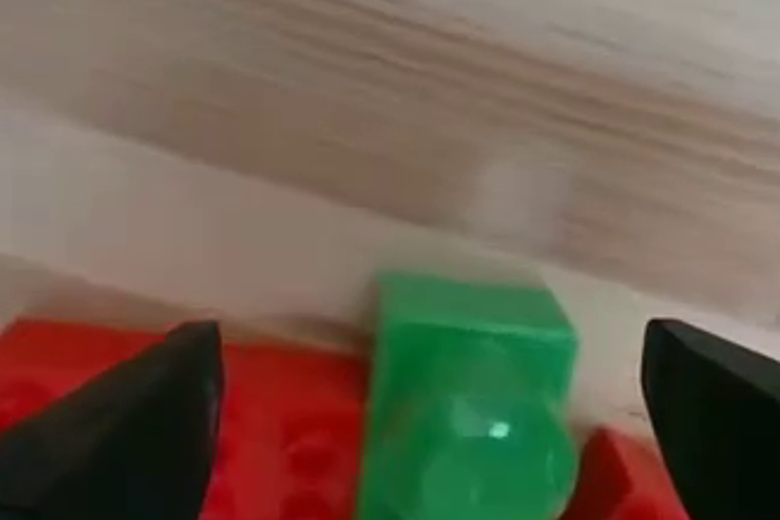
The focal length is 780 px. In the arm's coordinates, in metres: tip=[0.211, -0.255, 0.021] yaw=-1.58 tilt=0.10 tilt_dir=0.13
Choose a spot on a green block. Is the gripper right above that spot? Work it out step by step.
Green block: pixel (468, 437)
Spot straight below the gripper: (434, 300)
Gap right in the picture ~ 0.004 m
Gap up in the picture ~ -0.015 m
Picture right, in the arm's axes = (cos(yaw), sin(yaw)) = (cos(-1.58), sin(-1.58)) = (-0.009, -1.000)
Picture up, in the arm's axes = (-sin(yaw), cos(yaw)) = (1.000, -0.009)
Move = gap right * picture right + gap up * picture up = 0.004 * (-0.009, -1.000) + (-0.015) * (1.000, -0.009) = (-0.015, -0.004) m
Goal = tip + move = (0.211, -0.255) + (-0.015, -0.004) = (0.196, -0.259) m
Length of the move = sqrt((-0.015)**2 + (-0.004)**2) = 0.016 m
Lined up (within 0.02 m)? 0.016 < 0.02, so yes
